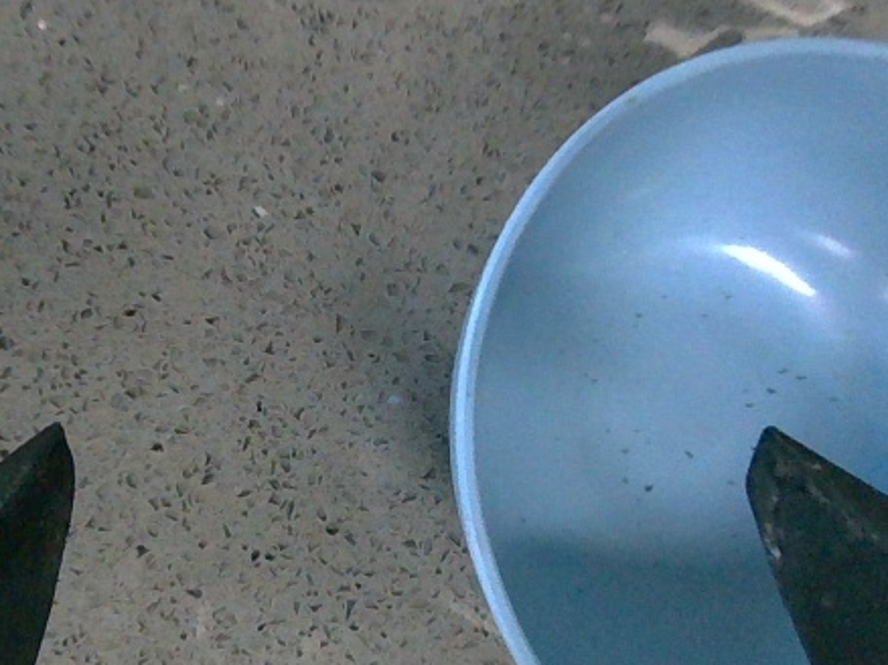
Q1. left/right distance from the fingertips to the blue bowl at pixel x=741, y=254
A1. 8.5 centimeters right, roughly.

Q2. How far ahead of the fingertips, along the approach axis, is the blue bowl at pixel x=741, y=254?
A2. 8.5 centimeters more.

